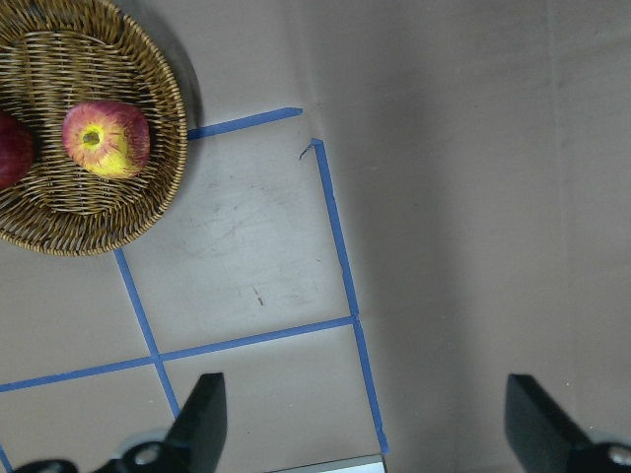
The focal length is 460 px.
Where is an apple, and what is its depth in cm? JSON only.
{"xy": [105, 132], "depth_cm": 40.8}
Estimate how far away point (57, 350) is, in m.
0.542
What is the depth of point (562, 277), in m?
0.504
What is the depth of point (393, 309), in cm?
52.3
